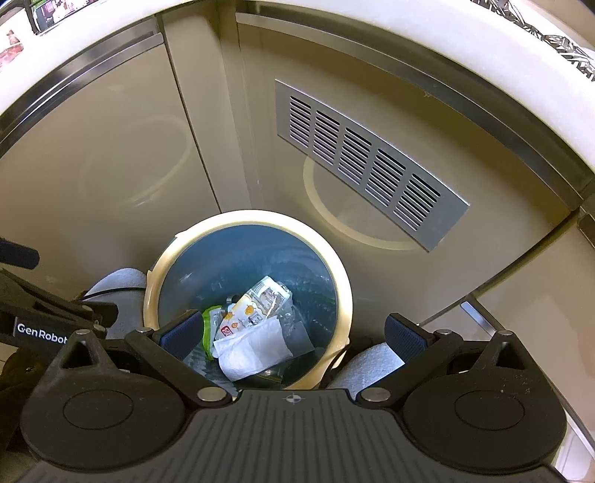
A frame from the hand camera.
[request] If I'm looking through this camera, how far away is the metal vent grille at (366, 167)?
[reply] About 0.188 m.
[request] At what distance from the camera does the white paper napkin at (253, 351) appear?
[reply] About 0.325 m.
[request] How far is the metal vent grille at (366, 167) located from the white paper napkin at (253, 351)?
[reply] About 0.252 m.
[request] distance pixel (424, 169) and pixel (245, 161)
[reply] About 0.244 m.
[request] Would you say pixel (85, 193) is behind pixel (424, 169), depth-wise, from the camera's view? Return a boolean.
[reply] True
